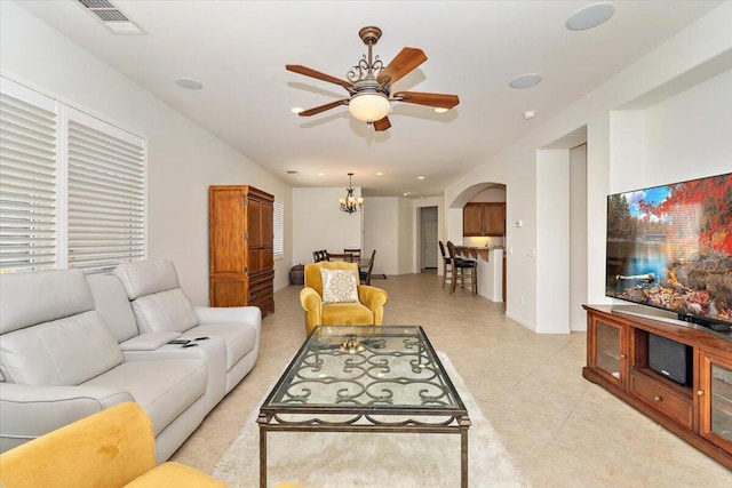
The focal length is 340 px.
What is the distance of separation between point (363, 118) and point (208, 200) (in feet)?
10.3

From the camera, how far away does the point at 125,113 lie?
3098 millimetres

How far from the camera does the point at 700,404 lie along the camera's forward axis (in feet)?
6.51

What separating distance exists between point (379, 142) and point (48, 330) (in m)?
4.26

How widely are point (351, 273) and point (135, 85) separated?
292cm

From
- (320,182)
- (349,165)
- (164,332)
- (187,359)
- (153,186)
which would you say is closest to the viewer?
(187,359)

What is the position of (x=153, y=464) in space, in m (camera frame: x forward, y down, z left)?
(1.22, 0.79, 0.76)

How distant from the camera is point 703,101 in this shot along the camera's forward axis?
2.50 metres

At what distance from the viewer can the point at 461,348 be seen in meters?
3.87

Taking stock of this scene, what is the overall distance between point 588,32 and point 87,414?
3584mm

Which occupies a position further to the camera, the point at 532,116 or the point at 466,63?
the point at 532,116

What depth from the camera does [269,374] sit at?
3.11 m

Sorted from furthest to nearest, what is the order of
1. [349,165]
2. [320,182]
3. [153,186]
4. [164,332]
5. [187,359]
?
1. [320,182]
2. [349,165]
3. [153,186]
4. [164,332]
5. [187,359]

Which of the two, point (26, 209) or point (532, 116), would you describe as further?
point (532, 116)

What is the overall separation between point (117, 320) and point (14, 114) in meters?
1.46

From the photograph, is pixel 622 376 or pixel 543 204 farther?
pixel 543 204

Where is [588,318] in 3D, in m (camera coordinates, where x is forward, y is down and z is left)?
(3.02, 0.66, -1.96)

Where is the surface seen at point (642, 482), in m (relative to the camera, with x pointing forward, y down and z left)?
(1.75, 1.22, -1.41)

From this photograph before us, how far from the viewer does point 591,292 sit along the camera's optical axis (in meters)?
3.30

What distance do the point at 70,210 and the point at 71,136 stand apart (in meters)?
0.56

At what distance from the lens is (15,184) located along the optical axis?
86.0 inches

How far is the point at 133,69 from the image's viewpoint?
9.58 ft

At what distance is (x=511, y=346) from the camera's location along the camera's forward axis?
3.92 metres
